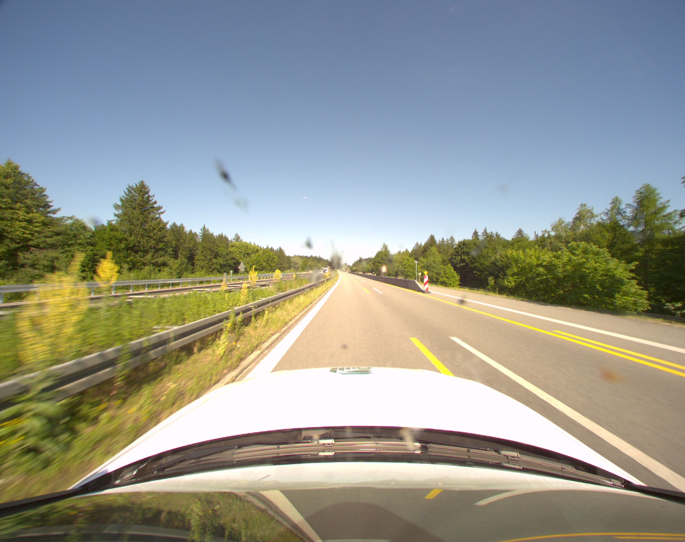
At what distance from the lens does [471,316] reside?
8405 mm

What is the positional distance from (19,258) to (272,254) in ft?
140

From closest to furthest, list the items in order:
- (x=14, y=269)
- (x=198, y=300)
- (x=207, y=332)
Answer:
1. (x=207, y=332)
2. (x=198, y=300)
3. (x=14, y=269)

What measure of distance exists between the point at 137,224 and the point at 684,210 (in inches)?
2059

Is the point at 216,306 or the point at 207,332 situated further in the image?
the point at 216,306

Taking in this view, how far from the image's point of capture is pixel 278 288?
37.5 ft

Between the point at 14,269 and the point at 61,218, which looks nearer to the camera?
the point at 14,269

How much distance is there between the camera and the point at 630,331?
5.98 m

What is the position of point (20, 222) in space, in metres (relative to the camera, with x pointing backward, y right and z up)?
(-29.18, -37.18, 5.25)

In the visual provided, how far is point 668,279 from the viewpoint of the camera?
2318 centimetres

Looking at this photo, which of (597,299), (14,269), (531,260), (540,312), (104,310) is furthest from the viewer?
(14,269)

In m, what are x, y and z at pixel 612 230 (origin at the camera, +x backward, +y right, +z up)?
(-28.75, 29.78, 4.28)

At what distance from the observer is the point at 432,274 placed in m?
39.3

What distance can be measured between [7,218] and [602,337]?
48551 mm

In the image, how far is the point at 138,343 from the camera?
2.74 metres

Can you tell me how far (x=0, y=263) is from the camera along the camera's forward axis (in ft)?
88.3

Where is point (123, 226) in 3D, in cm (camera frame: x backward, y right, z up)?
(-3699, -3230, 604)

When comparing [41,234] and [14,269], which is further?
[41,234]

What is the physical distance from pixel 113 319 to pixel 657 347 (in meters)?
9.09

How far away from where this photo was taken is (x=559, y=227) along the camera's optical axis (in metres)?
34.8

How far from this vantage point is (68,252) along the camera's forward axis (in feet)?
107

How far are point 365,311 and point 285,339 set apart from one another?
4.44 m

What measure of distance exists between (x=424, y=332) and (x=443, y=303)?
5839mm
